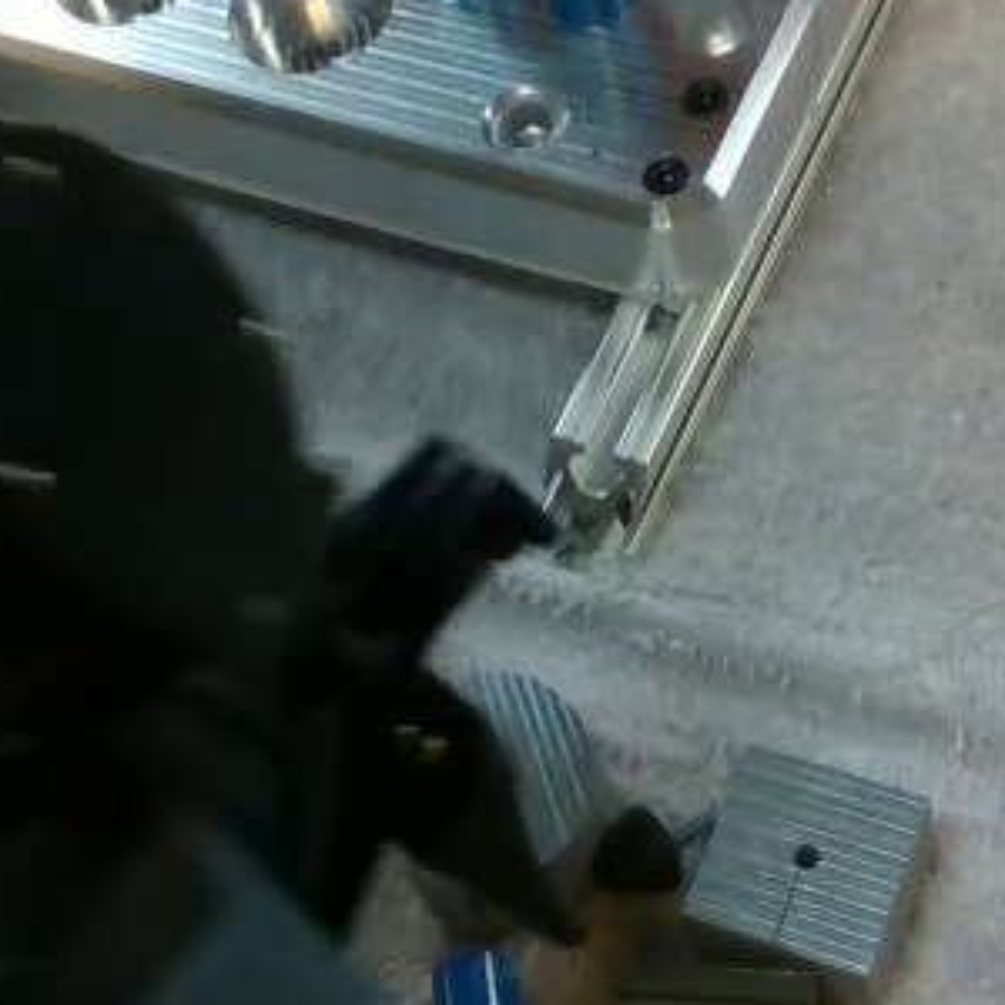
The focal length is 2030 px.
**Question:** Give me the width of the grooved aluminium block @ column 809, row 872, please.
A: 6 cm
B: 4 cm
**Answer:** B

**Question:** What's the distance to the grooved aluminium block @ column 809, row 872 from the camera position?
A: 19 cm
B: 40 cm
**Answer:** B

